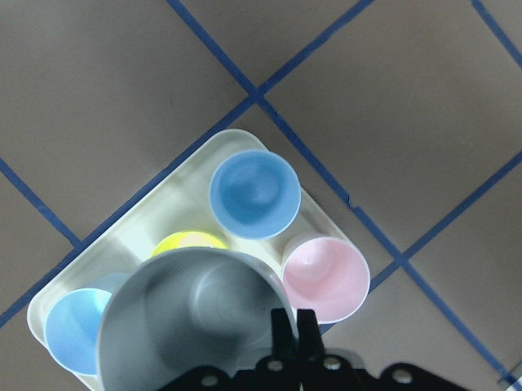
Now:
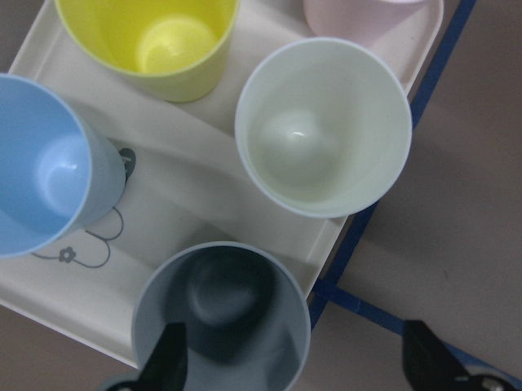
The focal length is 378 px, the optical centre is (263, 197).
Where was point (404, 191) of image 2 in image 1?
hidden
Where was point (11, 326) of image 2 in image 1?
hidden
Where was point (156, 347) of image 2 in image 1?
on the gripper
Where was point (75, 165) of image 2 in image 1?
hidden
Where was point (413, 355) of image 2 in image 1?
on the gripper
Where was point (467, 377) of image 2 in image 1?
on the gripper
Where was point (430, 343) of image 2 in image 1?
on the gripper
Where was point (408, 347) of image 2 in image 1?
on the gripper
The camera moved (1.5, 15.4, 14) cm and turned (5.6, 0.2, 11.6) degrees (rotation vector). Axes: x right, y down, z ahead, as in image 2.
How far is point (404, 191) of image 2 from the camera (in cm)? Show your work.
In image 1: hidden, so can't triangulate
Depth ≈ 25.0 cm
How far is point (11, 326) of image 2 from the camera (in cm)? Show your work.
In image 1: hidden, so can't triangulate
Depth ≈ 23.3 cm
